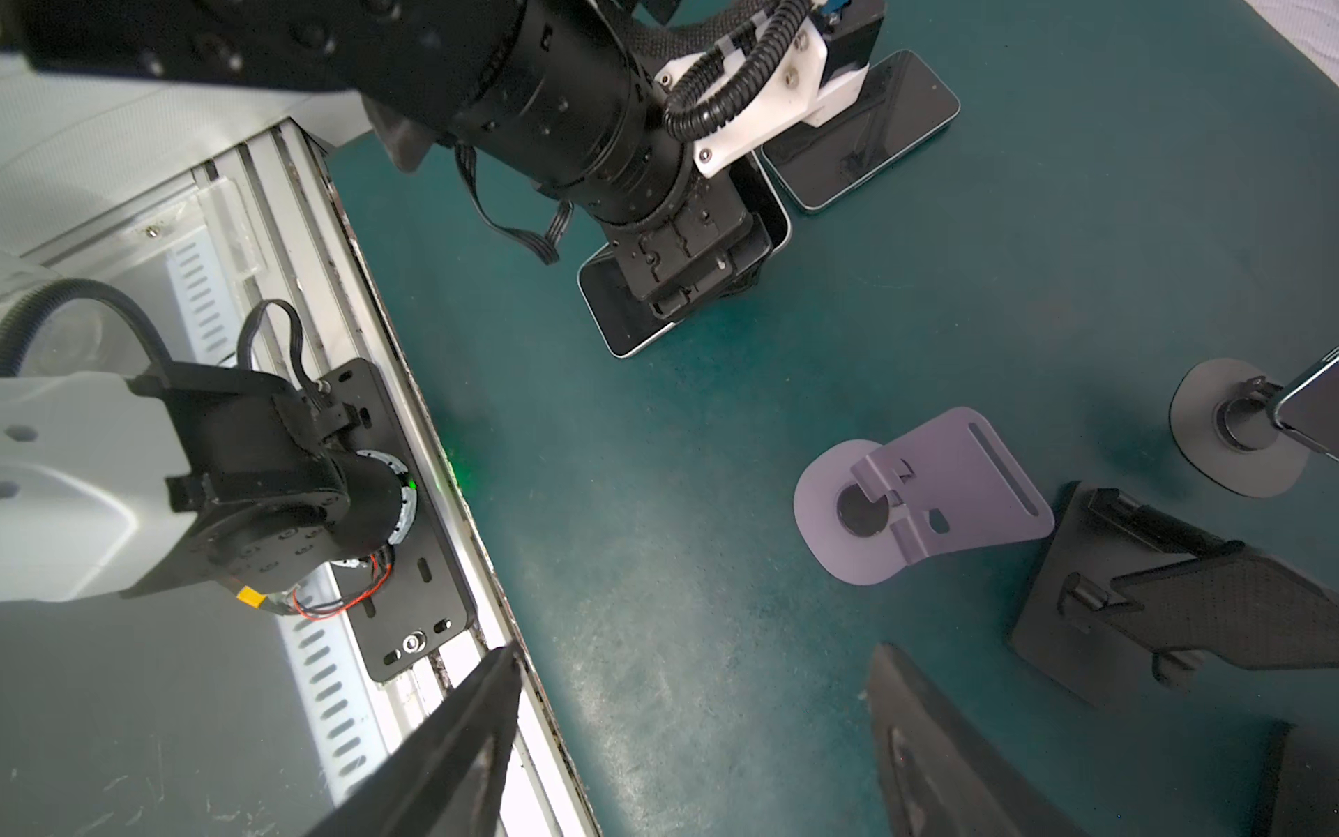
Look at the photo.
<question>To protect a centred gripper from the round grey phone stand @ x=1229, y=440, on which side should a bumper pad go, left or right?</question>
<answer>Right.</answer>
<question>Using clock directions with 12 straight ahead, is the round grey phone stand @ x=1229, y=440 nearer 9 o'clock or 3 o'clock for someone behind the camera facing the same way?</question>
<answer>3 o'clock.</answer>
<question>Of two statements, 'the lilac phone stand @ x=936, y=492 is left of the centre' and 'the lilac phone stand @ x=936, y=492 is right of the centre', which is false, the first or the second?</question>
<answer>The first.</answer>
